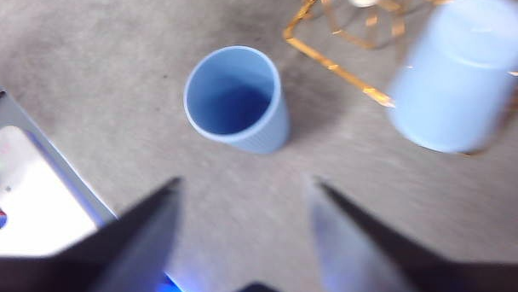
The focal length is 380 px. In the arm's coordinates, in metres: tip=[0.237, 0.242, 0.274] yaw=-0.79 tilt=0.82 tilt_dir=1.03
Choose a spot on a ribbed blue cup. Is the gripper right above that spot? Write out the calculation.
Ribbed blue cup: pixel (451, 91)
Spot straight below the gripper: (322, 253)
Gap right in the picture ≈ 0.099 m
Gap up in the picture ≈ 0.091 m
Picture right, in the arm's axes = (cos(yaw), sin(yaw)) = (cos(-0.79), sin(-0.79)) = (0.704, -0.710)
Picture up, in the arm's axes = (-sin(yaw), cos(yaw)) = (0.710, 0.704)
Move = gap right × picture right + gap up × picture up = 0.099 × (0.704, -0.710) + 0.091 × (0.710, 0.704) = (0.134, -0.006) m
Target = tip + move = (0.237, 0.242) + (0.134, -0.006) = (0.371, 0.236) m
Distance to move = √(0.134² + (-0.006)²) = 0.134 m
Lined up (within 0.02 m)? 0.134 ≥ 0.02, so no
